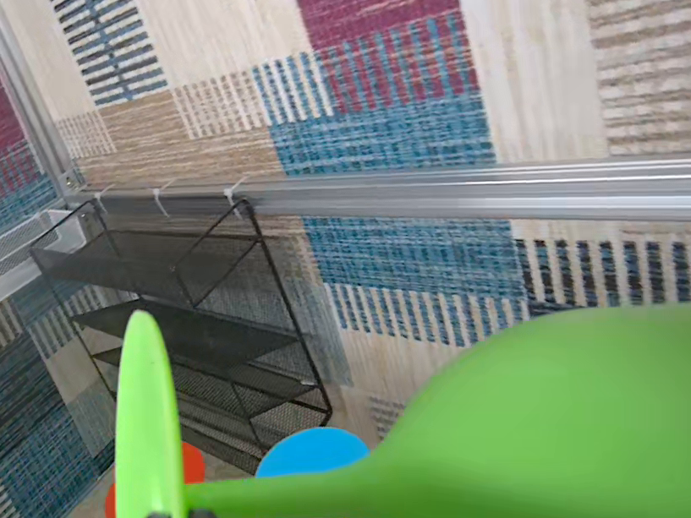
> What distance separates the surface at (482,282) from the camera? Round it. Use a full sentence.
The surface at (482,282) sits 59 cm from the camera.
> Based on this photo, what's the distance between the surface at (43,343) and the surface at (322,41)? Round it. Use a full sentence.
The distance separating the surface at (43,343) and the surface at (322,41) is roughly 64 cm.
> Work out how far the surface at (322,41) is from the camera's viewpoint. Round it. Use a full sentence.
Measured from the camera, the surface at (322,41) is 52 cm away.
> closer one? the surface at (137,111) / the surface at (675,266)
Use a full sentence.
Of the surface at (137,111) and the surface at (675,266), the one in front from the camera's view is the surface at (675,266).
